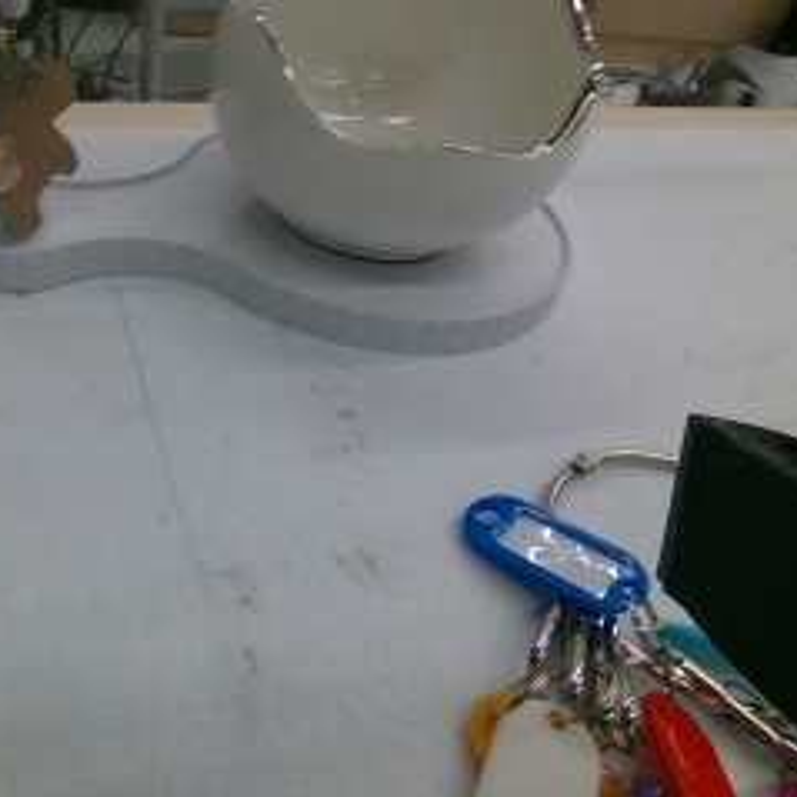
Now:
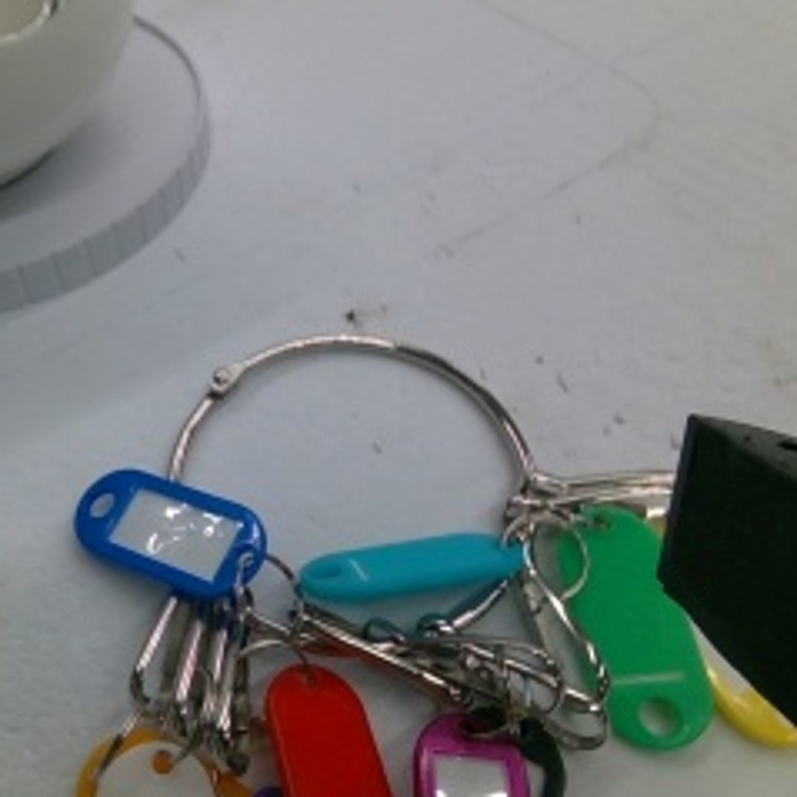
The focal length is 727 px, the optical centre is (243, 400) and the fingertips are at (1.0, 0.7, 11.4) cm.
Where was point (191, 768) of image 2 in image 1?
[581, 733]
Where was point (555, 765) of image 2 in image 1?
out of view
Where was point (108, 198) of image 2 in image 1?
[497, 296]
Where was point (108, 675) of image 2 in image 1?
[487, 646]
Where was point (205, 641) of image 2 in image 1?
[588, 644]
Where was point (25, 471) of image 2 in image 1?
[415, 473]
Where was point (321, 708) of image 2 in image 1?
[693, 731]
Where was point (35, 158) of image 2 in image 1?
[437, 250]
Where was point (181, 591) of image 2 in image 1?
[566, 600]
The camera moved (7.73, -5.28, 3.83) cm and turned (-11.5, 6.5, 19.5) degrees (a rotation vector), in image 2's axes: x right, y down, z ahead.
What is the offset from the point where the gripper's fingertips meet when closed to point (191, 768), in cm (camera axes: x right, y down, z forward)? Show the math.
Match in image 1: (581, 733)
Lens distortion: small
Corrected for the turn = (581, 733) rotated by (11.5, -6.5, -19.5) degrees = (530, 458)
Parallax in x = 530 - 191 = 339 px
Pixels from centre = 530 - 243 = 287 px
Depth = (focal length · move right - pixels from centre · move ahead) / parallax = (727 · 7.73 - 287 · 3.83) / 339 = (5619.71 - 1099.21) / 339 = 4520.5 / 339 = 13.3 cm
Right of the camera = (x - centre x) · depth / focal length = (191 - 243) · 13.3 / 727 = -1.0 cm
Down from the camera = (y - centre y) · depth / focal length = (768 - 400) · 13.3 / 727 = 6.7 cm
From the fingertips = (right, down, depth) - fingertips = (-1.0, 6.7, 13.3) - (1.0, 0.7, 11.4) = (-2.0, 6.0, 1.9) cm
Would closing now pinch that exact spot? no
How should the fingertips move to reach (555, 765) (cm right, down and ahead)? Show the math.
Match in image 1: out of view, so can't triangulate
Depth ≈ 13.3 cm
Right of the camera ≈ 5.8 cm
Down from the camera ≈ 6.8 cm
From the fingertips = (right, down, depth) - fingertips = (5.8, 6.8, 13.3) - (1.0, 0.7, 11.4) = (4.8, 6.1, 1.9) cm
Would closing now pinch that exact spot? no
